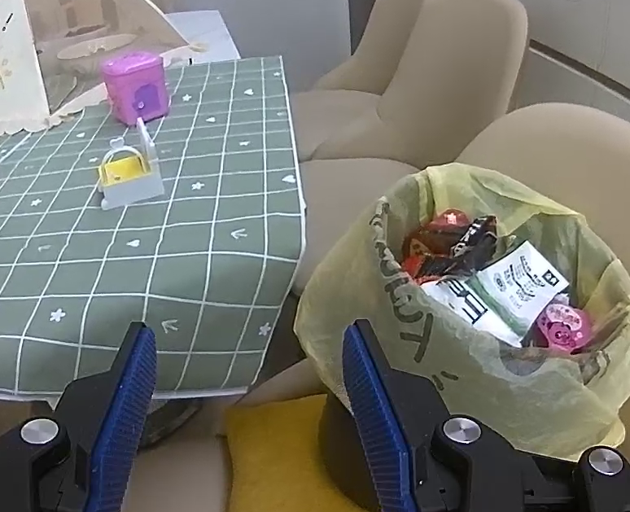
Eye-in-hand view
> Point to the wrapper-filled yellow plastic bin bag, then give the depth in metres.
(476, 304), 0.31 m
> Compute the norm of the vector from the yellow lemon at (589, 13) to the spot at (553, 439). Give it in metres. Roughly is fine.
no yellow lemon visible
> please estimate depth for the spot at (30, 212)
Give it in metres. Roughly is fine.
0.50 m
